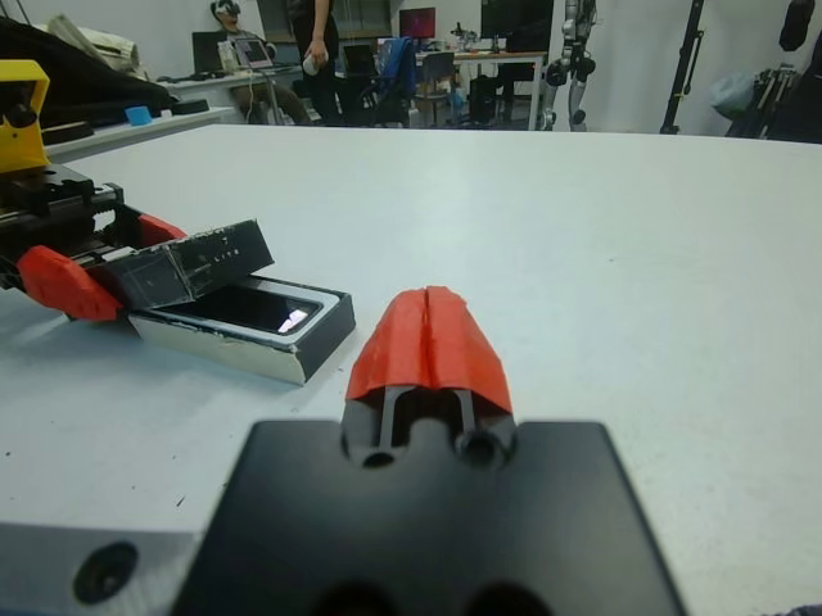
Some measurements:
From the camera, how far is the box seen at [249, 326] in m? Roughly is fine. The box seen at [249, 326] sits 0.18 metres from the camera.
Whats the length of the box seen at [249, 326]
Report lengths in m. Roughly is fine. The overall length of the box seen at [249, 326] works out to 0.09 metres.
